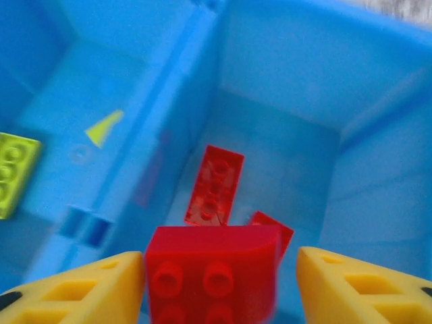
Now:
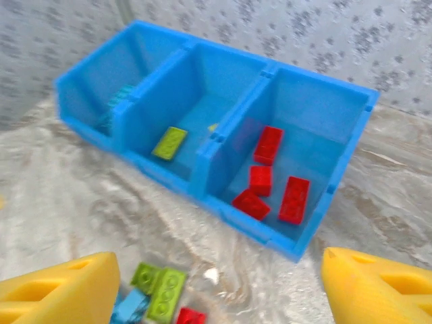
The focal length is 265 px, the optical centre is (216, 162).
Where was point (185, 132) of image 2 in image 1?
[35, 143]
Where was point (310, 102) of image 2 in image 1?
[297, 63]
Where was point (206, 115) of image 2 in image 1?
[82, 92]
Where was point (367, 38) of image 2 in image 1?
out of view
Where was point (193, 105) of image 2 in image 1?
[50, 72]
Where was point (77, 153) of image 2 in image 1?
out of view
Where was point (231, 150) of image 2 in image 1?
[142, 219]
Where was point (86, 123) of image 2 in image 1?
out of view
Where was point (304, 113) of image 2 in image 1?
[279, 82]
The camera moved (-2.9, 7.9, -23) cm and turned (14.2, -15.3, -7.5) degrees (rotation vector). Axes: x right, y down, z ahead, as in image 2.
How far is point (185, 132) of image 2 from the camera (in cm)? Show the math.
In image 1: (35, 143)
Lens distortion: small
Without the rotation = (35, 143) rotated by (-14.2, 15.3, 7.5) degrees = (124, 191)
Disparity in x = 124 - 185 = -61 px
Pixels from centre = 124 - 216 = -92 px
Depth = (focal length * move right - pixels from centre * move ahead) / disparity = (265 * (-2.9) - (-92) * (-23)) / (-61) = (-768.5 - 2116) / (-61) = -2884.5 / (-61) = 47.3 cm
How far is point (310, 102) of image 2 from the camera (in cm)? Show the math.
In image 1: (297, 63)
Lens distortion: small
Without the rotation = (297, 63) rotated by (-14.2, 15.3, 7.5) degrees = (385, 142)
Disparity in x = 385 - 310 = 75 px
Pixels from centre = 385 - 216 = 169 px
Depth = (focal length * move right - pixels from centre * move ahead) / disparity = (265 * (-2.9) - 169 * (-23)) / 75 = (-768.5 - (-3887)) / 75 = 3118.5 / 75 = 41.6 cm
